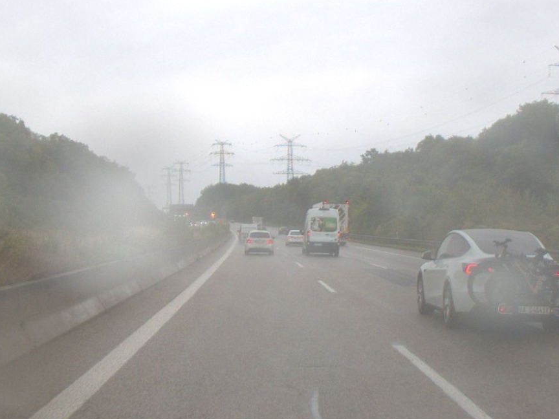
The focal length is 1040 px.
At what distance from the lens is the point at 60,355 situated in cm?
1266

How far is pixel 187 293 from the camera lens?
84.9 ft

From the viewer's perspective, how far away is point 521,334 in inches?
579

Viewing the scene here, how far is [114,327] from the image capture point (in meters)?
16.6

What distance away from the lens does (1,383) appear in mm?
10225

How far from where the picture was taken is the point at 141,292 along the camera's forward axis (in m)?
23.9

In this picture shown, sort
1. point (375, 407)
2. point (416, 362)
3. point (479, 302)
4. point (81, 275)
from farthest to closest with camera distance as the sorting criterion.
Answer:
point (81, 275), point (479, 302), point (416, 362), point (375, 407)

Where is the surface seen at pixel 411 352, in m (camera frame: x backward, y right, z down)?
(-13.73, 1.74, 1.80)

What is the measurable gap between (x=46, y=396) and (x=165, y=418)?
1728 mm

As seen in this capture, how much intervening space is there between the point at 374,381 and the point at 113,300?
385 inches

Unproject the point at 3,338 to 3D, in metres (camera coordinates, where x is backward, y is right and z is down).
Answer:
(-11.59, -3.06, 1.36)

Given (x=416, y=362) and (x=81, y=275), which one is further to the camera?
(x=81, y=275)

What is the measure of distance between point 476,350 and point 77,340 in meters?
5.55

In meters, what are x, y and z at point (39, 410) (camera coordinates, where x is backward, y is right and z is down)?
(-8.85, -2.04, 1.63)

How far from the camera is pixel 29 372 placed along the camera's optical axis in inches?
441

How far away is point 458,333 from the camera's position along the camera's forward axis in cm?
1523

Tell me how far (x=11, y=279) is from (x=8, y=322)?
115cm

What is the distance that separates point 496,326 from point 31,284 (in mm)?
6527

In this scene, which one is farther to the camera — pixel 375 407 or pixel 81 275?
pixel 81 275

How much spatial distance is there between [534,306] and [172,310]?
7885mm

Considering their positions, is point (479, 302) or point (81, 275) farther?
point (81, 275)

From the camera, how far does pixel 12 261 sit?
1441 centimetres

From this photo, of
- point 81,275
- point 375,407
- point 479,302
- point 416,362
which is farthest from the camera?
point 81,275
